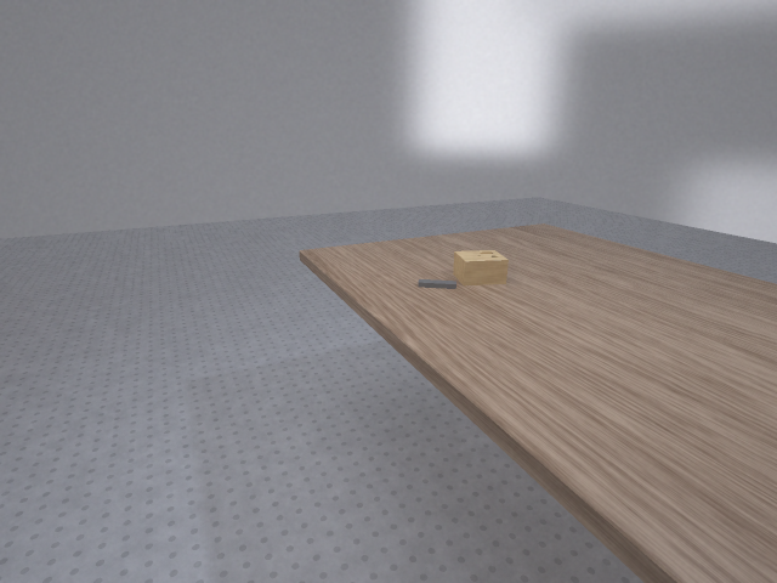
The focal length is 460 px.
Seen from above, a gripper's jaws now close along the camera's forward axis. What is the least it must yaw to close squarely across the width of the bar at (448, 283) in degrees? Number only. 8
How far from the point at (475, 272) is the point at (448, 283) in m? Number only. 0.064
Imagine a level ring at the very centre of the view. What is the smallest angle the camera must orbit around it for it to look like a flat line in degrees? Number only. 20
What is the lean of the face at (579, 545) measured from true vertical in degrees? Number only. 90
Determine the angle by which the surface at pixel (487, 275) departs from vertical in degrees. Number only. 0
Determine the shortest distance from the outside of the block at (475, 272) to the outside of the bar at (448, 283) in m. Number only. 0.016
